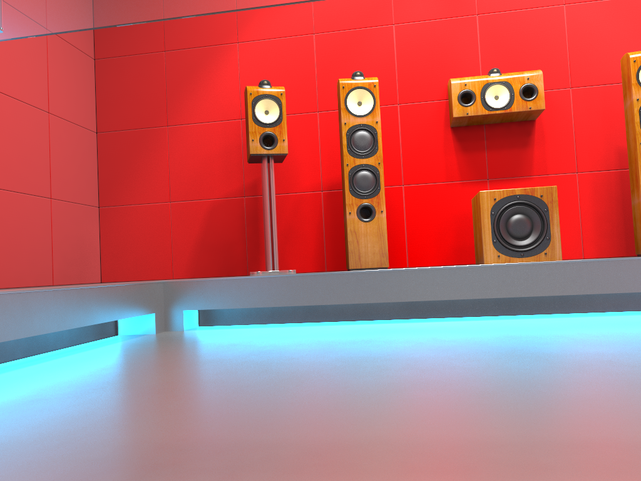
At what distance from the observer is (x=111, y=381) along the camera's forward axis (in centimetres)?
148

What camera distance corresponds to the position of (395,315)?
109 inches

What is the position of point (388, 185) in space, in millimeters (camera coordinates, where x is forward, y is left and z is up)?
(3386, -414, 334)

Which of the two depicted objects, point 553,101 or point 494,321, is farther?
point 553,101

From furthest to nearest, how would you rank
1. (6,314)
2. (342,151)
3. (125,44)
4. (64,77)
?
(125,44), (64,77), (342,151), (6,314)

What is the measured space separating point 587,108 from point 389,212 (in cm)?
129

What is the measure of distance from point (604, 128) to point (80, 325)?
294 centimetres

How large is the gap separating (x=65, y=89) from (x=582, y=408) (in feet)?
11.1

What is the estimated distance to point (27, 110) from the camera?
3031 millimetres

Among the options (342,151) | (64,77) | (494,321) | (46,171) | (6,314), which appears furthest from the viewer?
(64,77)

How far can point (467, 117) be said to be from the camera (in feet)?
10.3

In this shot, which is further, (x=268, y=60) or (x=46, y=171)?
(x=268, y=60)

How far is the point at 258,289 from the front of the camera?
2674 mm

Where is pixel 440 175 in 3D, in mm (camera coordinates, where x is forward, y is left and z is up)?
(3340, -721, 390)

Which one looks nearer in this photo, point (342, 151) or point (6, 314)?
point (6, 314)

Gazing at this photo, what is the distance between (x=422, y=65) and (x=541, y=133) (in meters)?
0.81

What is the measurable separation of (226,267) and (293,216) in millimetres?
540

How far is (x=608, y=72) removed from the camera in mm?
3213

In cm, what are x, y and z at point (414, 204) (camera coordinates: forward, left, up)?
(336, -57, 22)

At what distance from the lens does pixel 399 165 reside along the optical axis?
338 cm

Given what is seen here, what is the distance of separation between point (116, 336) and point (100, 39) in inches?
86.0

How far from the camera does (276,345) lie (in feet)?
6.63

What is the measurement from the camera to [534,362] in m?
1.43
